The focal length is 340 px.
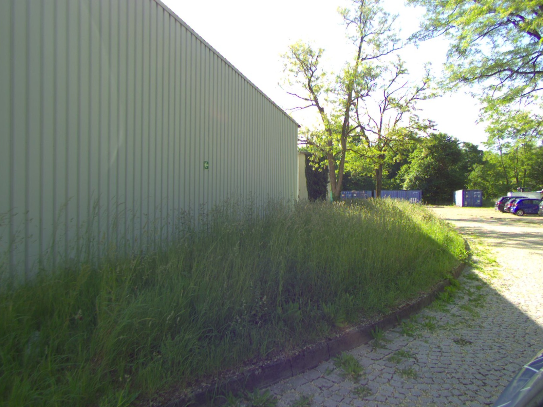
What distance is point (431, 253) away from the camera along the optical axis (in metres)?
7.26

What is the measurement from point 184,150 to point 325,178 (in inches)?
959

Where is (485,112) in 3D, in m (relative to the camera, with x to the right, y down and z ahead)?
(10.71, -4.39, 17.13)

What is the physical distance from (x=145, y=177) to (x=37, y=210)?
2093mm

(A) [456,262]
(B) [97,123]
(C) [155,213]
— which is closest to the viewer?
(B) [97,123]

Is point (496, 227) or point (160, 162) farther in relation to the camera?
point (496, 227)

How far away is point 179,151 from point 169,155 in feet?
1.13

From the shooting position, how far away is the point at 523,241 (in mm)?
12136

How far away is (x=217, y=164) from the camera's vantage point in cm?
861

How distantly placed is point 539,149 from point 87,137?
73322mm

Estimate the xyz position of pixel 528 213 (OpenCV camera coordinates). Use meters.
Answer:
(22.84, 0.82, 30.51)

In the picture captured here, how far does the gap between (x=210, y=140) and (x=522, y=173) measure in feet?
218

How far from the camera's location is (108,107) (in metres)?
5.54

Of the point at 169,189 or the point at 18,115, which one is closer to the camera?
the point at 18,115

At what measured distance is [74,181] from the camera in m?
5.02

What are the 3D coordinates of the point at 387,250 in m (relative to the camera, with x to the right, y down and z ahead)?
(1.99, 0.78, 5.87)

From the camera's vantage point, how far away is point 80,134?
508 cm

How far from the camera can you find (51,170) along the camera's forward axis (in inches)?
185

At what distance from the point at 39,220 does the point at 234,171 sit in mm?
5547

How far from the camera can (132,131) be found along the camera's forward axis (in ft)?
19.7

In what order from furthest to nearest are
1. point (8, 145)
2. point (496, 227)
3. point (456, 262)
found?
1. point (496, 227)
2. point (456, 262)
3. point (8, 145)

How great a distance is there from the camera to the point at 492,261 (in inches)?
337

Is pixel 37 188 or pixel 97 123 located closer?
pixel 37 188
